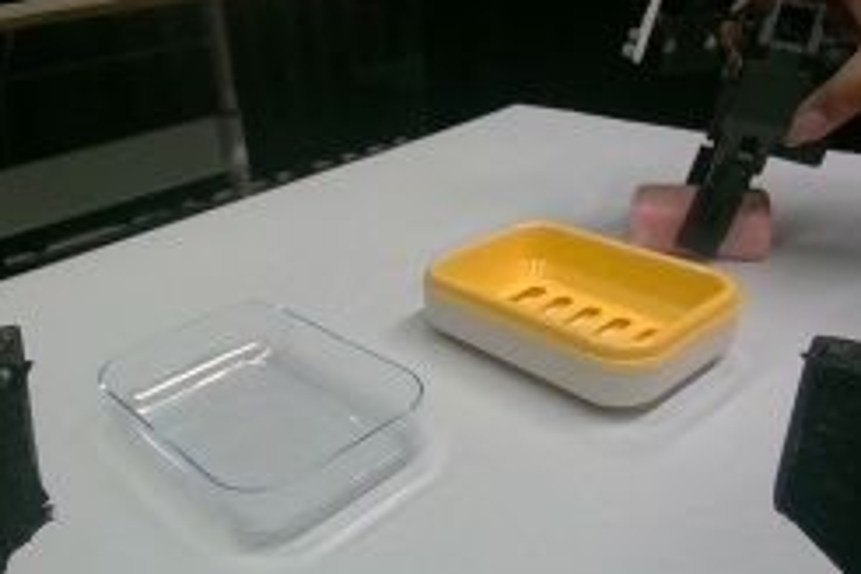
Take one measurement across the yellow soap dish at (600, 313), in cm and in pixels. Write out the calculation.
Physical span ~ 13.6 cm
Edges: (427, 271), (720, 353)
Apparent span = sqrt((720 - 427)**2 + (353 - 271)**2) = 304 px
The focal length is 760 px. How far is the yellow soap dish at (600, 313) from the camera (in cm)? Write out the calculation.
Distance = focal length * physical span / apparent span = 760 * 13.6 / 304 = 34.0 cm
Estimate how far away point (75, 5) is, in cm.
119.8
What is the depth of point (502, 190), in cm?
57.5
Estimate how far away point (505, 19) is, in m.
1.41
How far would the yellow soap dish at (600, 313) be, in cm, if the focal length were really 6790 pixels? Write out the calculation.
Distance = focal length * physical span / apparent span = 6790 * 13.6 / 304 = 303.8 cm
